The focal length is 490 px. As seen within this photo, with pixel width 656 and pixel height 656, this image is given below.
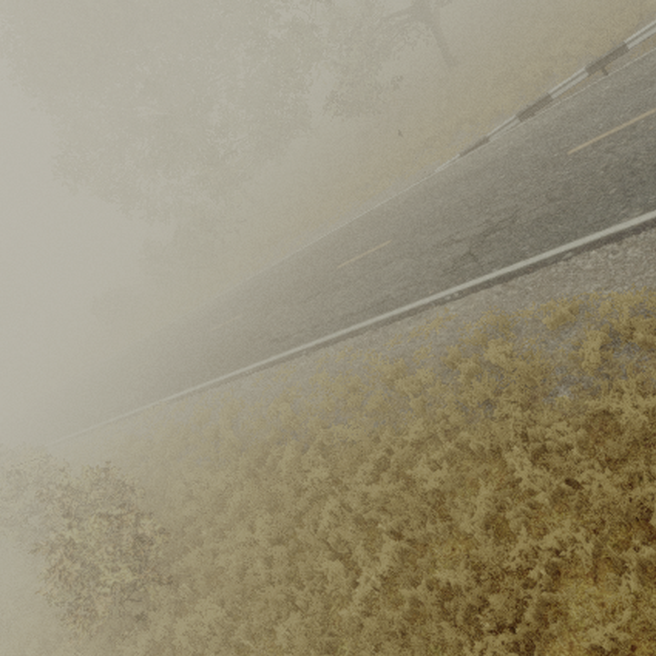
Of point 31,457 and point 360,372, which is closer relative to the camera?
point 360,372

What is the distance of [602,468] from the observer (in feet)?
23.1

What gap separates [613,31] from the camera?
16.0m

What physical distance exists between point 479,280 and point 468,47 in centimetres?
2125

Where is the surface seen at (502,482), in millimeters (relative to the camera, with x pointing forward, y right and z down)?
(7868, 2717, 2458)

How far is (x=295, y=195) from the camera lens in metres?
28.7

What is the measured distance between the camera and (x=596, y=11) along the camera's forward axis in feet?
61.8

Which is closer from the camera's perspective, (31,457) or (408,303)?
(408,303)

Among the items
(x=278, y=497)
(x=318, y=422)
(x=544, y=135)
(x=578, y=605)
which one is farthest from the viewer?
(x=544, y=135)

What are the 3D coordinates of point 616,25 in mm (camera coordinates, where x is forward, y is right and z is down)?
(15949, 8508, -8947)

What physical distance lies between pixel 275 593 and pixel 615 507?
18.1 feet

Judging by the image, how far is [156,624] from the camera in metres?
10.1

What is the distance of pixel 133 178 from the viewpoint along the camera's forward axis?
2949 cm

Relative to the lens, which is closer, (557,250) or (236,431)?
(557,250)

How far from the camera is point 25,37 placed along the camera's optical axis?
24089 mm

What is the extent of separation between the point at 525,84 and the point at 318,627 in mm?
17388

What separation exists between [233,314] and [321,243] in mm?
4771

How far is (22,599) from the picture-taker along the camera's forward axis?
14.6m

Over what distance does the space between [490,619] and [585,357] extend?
406 cm

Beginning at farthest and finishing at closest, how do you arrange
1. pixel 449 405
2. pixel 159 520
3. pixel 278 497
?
pixel 159 520
pixel 278 497
pixel 449 405

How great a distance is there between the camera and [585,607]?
19.6ft

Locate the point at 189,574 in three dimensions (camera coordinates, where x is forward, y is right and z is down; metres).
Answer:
(10.99, -3.27, 5.78)
